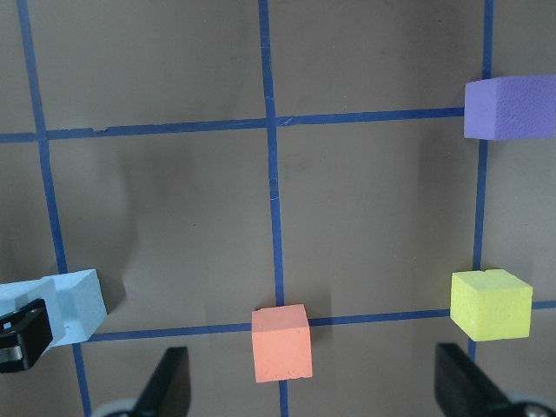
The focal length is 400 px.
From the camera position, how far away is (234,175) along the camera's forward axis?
0.448 meters

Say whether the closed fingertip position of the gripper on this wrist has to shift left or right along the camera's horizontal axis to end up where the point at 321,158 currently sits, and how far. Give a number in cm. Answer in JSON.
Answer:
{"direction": "right", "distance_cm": 3.2}

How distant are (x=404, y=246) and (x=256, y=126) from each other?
0.725 feet

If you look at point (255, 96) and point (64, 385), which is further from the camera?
point (64, 385)

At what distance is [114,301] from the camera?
1.548ft

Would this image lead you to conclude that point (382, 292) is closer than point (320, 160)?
No

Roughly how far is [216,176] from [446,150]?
259mm

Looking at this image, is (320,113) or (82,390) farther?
(82,390)

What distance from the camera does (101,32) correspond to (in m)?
0.412

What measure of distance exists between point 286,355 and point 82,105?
1.126 feet

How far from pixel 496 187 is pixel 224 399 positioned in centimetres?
41.7

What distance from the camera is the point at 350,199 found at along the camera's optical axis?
45.9cm

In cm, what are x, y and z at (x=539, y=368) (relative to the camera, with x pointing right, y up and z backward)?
(33.0, -21.1, -51.5)

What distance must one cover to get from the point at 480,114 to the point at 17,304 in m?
0.469

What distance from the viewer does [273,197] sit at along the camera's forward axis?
0.455 meters

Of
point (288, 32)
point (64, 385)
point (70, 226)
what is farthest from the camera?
point (64, 385)

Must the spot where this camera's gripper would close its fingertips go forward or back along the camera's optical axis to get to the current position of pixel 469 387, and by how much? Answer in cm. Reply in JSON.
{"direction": "back", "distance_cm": 4.1}

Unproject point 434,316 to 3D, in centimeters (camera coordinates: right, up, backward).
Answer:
(18.6, -13.6, -49.4)

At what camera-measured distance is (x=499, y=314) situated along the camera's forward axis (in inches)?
16.91

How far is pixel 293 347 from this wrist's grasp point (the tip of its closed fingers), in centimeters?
28.2

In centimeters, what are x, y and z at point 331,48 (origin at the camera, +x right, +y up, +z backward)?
(5.1, 16.7, -42.5)

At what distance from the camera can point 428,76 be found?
0.435 meters

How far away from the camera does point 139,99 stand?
1.402 feet

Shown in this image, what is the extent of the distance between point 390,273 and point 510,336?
0.141 metres

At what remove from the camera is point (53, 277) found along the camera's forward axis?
44.5 centimetres

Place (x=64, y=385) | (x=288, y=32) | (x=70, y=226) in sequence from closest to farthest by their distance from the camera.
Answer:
(x=288, y=32)
(x=70, y=226)
(x=64, y=385)

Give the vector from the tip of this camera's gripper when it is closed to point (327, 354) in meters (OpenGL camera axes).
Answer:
(0.043, -0.124, -0.338)
